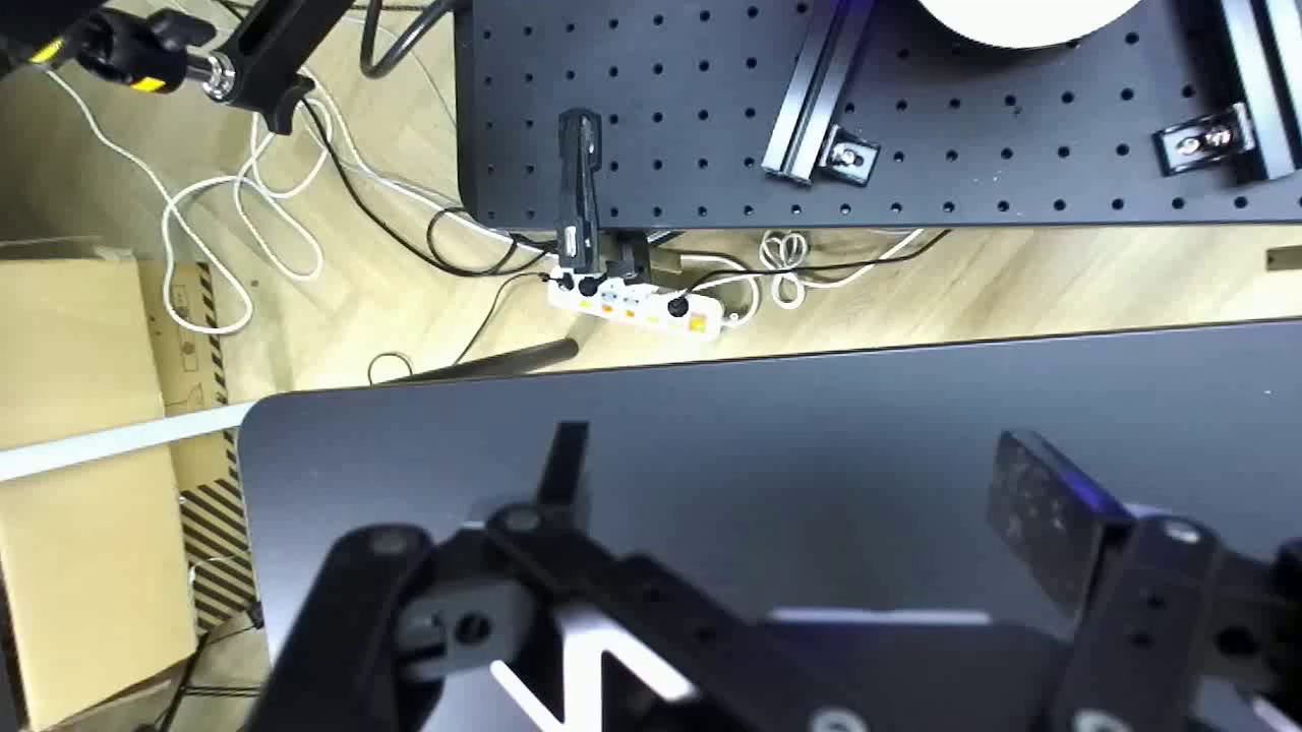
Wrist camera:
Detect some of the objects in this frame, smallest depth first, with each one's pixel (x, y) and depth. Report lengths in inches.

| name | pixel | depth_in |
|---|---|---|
| black perforated metal board | [688, 97] | 23.1 |
| white cable | [786, 251] | 48.5 |
| cardboard box | [94, 566] | 51.3 |
| cardboard box | [189, 364] | 59.9 |

